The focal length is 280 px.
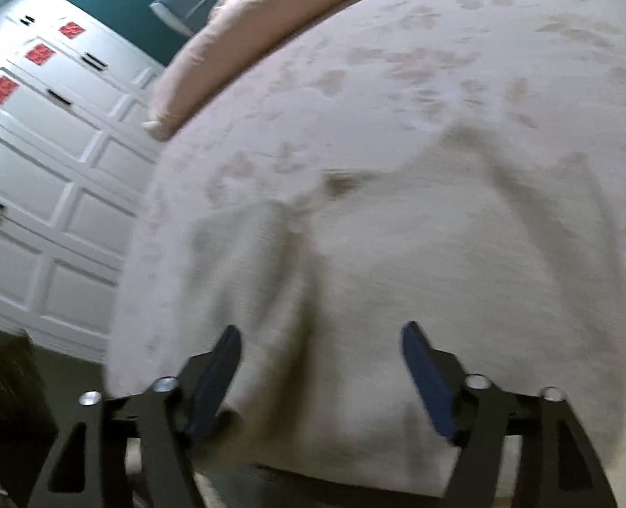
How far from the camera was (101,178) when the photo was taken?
1182 mm

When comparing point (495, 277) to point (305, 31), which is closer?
point (495, 277)

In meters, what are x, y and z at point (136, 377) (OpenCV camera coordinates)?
(-0.326, 0.226, 0.414)

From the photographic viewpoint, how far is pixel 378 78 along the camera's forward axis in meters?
0.327

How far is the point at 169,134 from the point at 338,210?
2.992 feet

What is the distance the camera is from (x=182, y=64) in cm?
71.6

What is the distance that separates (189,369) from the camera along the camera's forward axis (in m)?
0.086

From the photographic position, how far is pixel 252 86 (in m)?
0.601

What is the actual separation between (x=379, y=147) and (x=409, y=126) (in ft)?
0.130

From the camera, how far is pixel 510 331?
143mm

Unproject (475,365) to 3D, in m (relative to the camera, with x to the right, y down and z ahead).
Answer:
(0.102, 0.071, 0.148)

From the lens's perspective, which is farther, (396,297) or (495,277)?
(396,297)

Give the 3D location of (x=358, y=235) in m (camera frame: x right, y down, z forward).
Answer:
(0.040, -0.016, 0.249)

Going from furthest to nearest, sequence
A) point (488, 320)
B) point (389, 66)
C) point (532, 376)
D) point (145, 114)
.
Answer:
point (145, 114)
point (389, 66)
point (488, 320)
point (532, 376)

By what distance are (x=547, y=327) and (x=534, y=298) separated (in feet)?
0.069

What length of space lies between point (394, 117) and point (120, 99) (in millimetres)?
1890

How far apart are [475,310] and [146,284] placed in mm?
574

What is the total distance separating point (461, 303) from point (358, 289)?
0.081 meters

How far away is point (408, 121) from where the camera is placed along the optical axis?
26.5 cm

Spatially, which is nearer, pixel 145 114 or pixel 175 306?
pixel 175 306

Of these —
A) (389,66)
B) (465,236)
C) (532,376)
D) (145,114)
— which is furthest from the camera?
(145,114)

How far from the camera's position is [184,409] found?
69 millimetres

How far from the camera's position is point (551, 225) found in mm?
146
